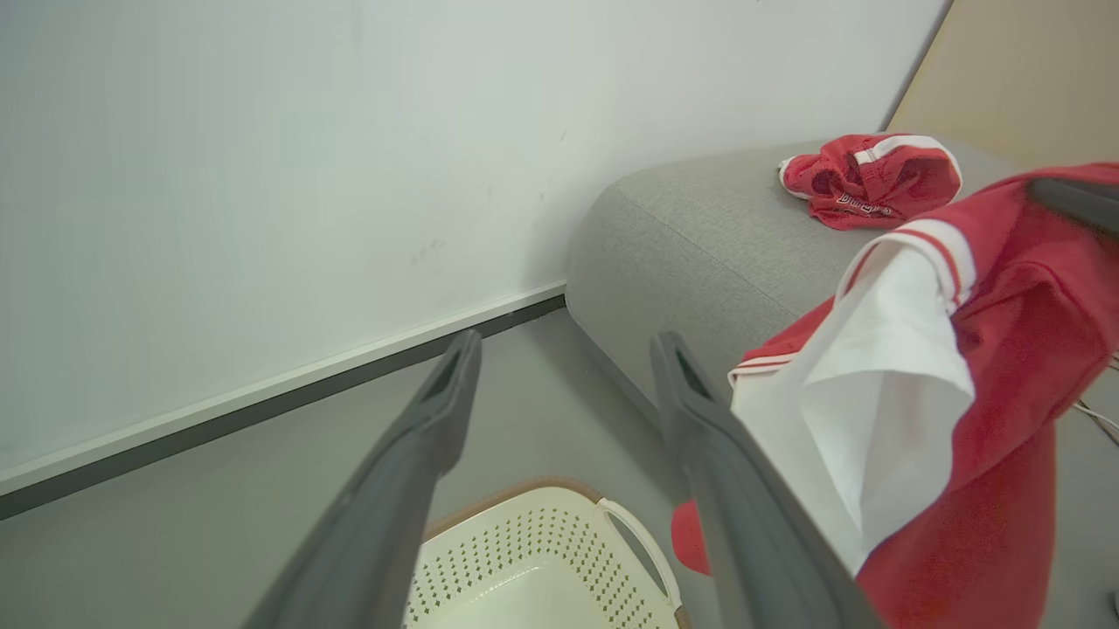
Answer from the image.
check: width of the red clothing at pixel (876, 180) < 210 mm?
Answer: Yes.
